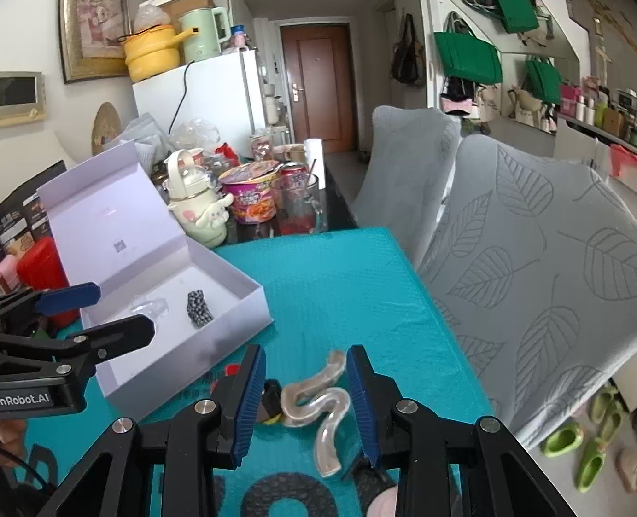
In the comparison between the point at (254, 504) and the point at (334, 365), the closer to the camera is the point at (254, 504).
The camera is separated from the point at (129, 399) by 0.217 m.
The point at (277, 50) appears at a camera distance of 2.908 m.
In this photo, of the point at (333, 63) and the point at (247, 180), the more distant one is the point at (333, 63).
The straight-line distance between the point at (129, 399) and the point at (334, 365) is 0.216 m.
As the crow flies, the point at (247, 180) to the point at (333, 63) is 3.666 m.
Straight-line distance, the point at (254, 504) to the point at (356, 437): 0.112 m.
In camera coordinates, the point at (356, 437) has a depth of 0.219 m.
